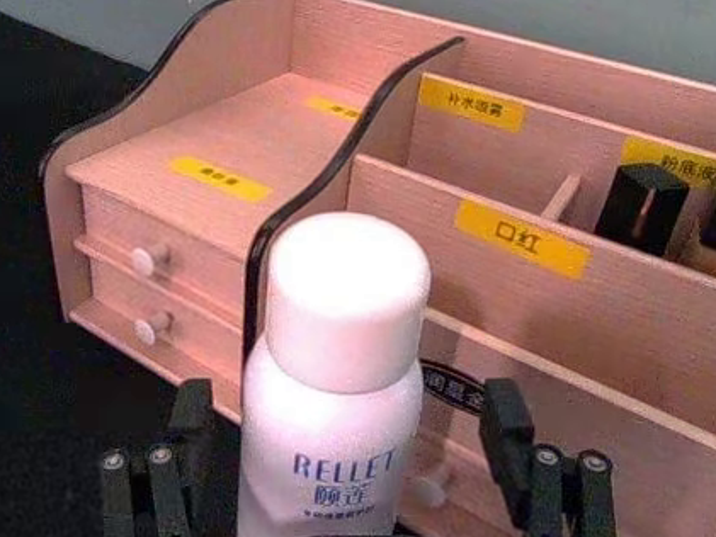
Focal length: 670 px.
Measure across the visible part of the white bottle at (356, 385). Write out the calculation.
Physical size ≈ 4.4 cm
Edges: (243, 378), (422, 390)
Size in the image = √((422 - 243)² + (390 - 378)²) = 179 px
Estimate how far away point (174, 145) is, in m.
0.318
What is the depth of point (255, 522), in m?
0.172
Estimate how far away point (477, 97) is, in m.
0.301
